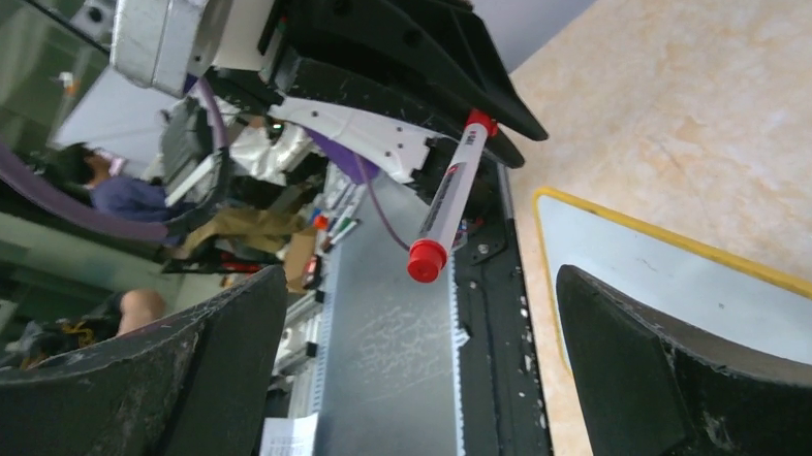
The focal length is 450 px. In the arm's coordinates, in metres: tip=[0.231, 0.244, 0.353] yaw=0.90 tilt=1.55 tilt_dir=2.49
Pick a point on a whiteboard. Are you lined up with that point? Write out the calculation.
Whiteboard: at (700, 291)
Going straight down, the gripper lands at: (749, 432)
Error right in the picture: about 0.041 m (measured in the arm's xy plane; from this camera angle, the point appears left of the landing spot)
Error up in the picture: about 0.043 m
Picture right, in the arm's axes = (cos(yaw), sin(yaw)) = (cos(0.90), sin(0.90)) = (0.622, 0.783)
Picture up, in the arm's axes = (-sin(yaw), cos(yaw)) = (-0.783, 0.622)
Move = error right * picture right + error up * picture up = 0.041 * (0.622, 0.783) + 0.043 * (-0.783, 0.622) = (-0.008, 0.059) m
Target = tip + move = (0.231, 0.244) + (-0.008, 0.059) = (0.223, 0.303) m
Distance to move = sqrt((-0.008)^2 + 0.059^2) = 0.060 m
Lined up (within 0.02 m)? 0.060 >= 0.02, so no
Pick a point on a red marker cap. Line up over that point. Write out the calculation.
Red marker cap: at (427, 262)
Going straight down, the gripper lands at: (749, 432)
Error right in the picture: about 0.021 m (measured in the arm's xy plane; from this camera angle, the point appears left of the landing spot)
Error up in the picture: about -0.012 m (measured in the arm's xy plane; from this camera angle, the point appears above the landing spot)
Picture right, in the arm's axes = (cos(yaw), sin(yaw)) = (cos(0.90), sin(0.90)) = (0.622, 0.783)
Picture up, in the arm's axes = (-sin(yaw), cos(yaw)) = (-0.783, 0.622)
Move = error right * picture right + error up * picture up = 0.021 * (0.622, 0.783) + (-0.012) * (-0.783, 0.622) = (0.022, 0.009) m
Target = tip + move = (0.231, 0.244) + (0.022, 0.009) = (0.253, 0.253) m
Distance to move = sqrt(0.022^2 + 0.009^2) = 0.024 m
Already lined up (within 0.02 m)? 0.024 >= 0.02, so no
